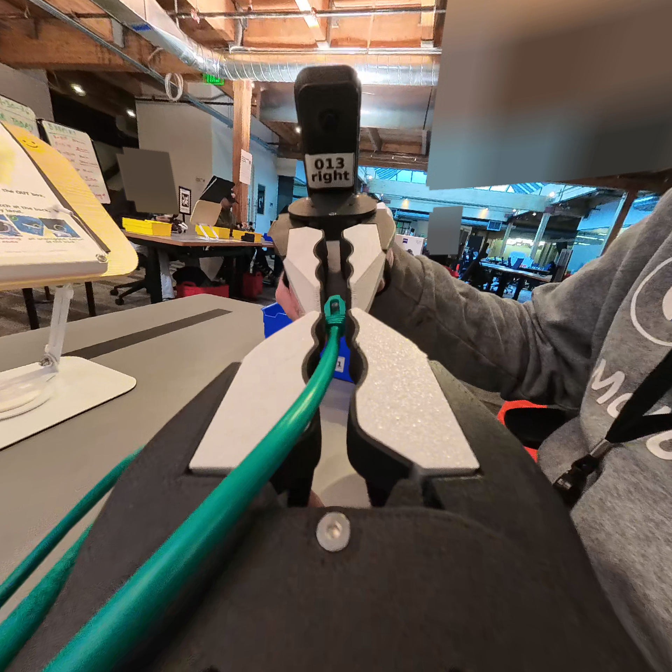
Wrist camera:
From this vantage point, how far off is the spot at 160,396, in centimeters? Roughly 39.5 cm
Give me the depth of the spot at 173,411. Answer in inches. Roughly 14.6 in
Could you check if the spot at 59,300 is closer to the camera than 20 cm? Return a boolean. False
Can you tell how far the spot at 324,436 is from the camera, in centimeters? Roughly 36.4 cm
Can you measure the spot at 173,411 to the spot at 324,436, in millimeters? Roughly 200 mm
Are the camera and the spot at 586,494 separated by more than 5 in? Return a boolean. True
